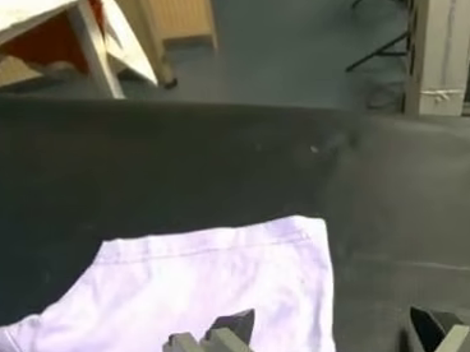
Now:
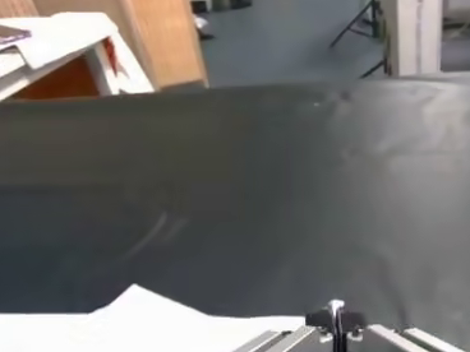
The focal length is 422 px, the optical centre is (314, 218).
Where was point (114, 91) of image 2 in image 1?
[101, 56]
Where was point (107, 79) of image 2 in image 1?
[93, 41]
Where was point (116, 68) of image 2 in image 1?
[104, 28]
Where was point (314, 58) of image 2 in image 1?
[333, 19]
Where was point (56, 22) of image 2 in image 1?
out of view
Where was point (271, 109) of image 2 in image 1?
[255, 150]
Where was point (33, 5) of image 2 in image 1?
out of view
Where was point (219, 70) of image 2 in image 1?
[230, 24]
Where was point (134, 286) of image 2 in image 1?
out of view
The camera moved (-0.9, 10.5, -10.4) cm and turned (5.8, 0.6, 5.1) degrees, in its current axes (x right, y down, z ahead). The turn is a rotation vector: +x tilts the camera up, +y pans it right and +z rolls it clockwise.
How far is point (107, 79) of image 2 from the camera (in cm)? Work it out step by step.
Match in image 1: (93, 41)
Lens distortion: small
Without the rotation = (93, 41) rotated by (-5.8, -0.6, -5.1) degrees = (82, 108)
Shift in y = 108 - 79 = 29 px
Pixels from centre = 108 - 218 = -110 px
Depth = (focal length * move down - pixels from centre * move ahead) / shift = (422 * 10.5 - (-110) * (-10.4)) / 29 = (4431 - 1144) / 29 = 3287 / 29 = 113.3 cm
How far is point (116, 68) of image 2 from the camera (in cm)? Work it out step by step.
Match in image 1: (104, 28)
Lens distortion: small
Without the rotation = (104, 28) rotated by (-5.8, -0.6, -5.1) degrees = (93, 95)
Shift in y = 95 - 68 = 27 px
Pixels from centre = 95 - 218 = -123 px
Depth = (focal length * move down - pixels from centre * move ahead) / shift = (422 * 10.5 - (-123) * (-10.4)) / 27 = (4431 - 1279.2) / 27 = 3151.8 / 27 = 116.7 cm
